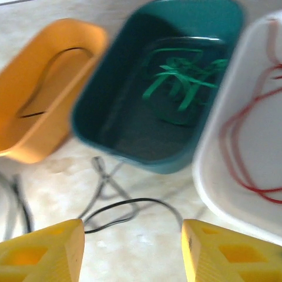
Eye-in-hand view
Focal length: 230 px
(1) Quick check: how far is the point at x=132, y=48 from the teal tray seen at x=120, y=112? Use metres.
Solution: Roughly 0.104 metres.
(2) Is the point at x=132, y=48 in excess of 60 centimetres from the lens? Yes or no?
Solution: No
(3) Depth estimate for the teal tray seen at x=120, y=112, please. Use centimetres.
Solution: I'd estimate 34.1 centimetres.
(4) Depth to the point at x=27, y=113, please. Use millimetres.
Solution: Maybe 402 millimetres.
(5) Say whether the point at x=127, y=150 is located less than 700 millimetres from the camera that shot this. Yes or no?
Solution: Yes
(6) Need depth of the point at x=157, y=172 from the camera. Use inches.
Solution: Looks like 10.4 inches.
